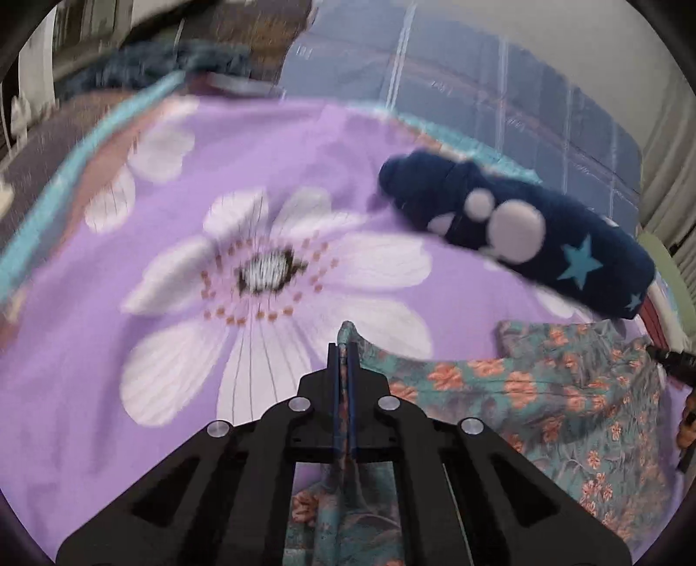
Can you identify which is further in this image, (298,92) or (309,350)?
(298,92)

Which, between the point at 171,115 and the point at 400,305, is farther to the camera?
the point at 171,115

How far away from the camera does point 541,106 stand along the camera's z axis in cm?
52.8

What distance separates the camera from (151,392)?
123 mm

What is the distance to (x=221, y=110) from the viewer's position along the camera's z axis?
27.0 cm

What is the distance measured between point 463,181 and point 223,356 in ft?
0.85

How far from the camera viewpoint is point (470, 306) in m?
0.18

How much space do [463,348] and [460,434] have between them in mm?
101

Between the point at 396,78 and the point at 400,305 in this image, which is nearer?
the point at 400,305

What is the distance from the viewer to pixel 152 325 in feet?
0.48

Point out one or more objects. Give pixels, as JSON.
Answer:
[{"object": "purple bedsheet", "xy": [87, 348]}]

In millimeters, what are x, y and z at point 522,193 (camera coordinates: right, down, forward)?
(182, -93, 220)

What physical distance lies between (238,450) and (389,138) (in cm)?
42.6

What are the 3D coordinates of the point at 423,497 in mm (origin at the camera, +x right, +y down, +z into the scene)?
(17, 46, 42)

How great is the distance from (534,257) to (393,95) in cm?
51.5

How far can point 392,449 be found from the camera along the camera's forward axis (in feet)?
0.21

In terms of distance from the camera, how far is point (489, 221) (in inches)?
9.09

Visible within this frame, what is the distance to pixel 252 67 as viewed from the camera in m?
0.54
